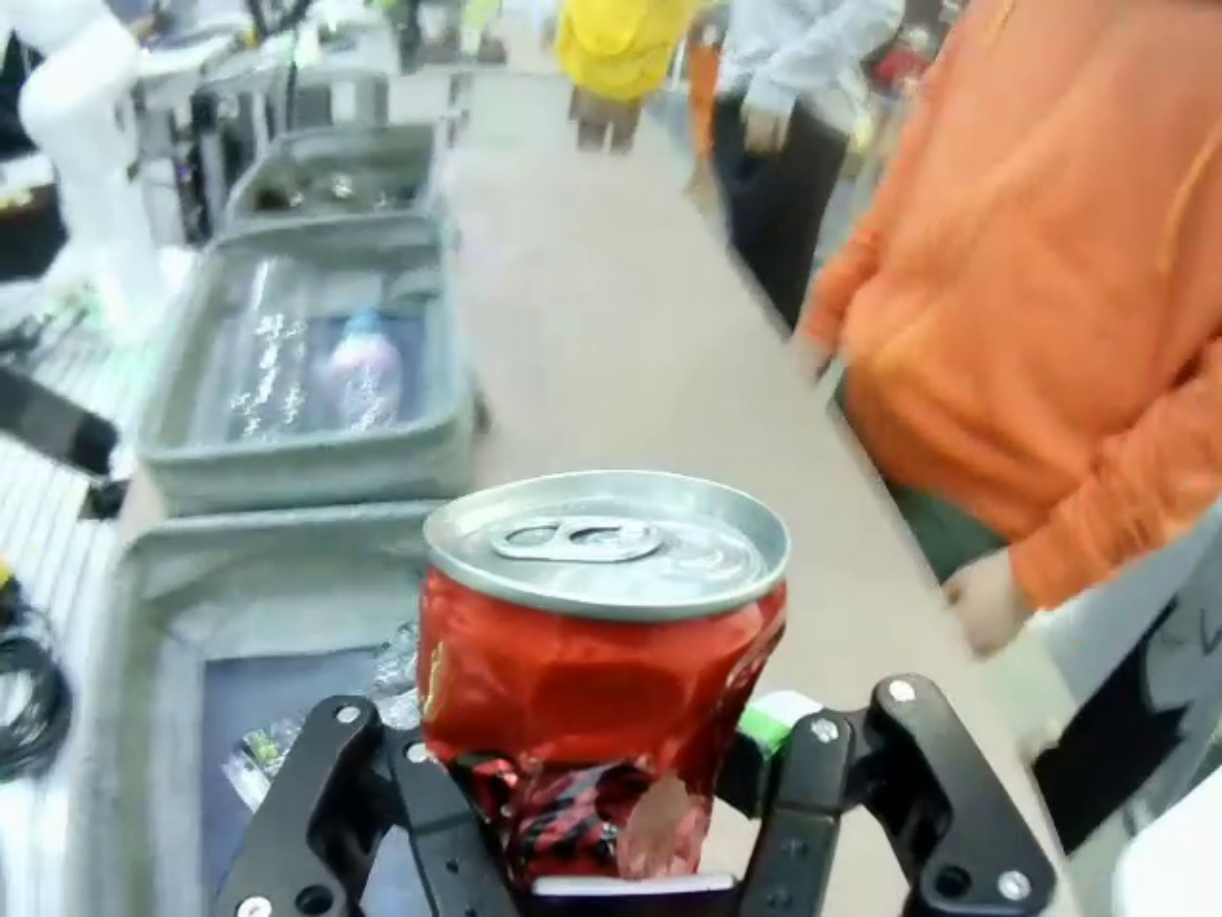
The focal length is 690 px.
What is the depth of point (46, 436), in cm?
48.3
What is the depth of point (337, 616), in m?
0.379
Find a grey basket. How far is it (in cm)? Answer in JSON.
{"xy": [409, 459], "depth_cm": 39.6}
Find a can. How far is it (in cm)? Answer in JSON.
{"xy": [604, 606], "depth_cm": 10.0}
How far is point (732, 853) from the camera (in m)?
0.324
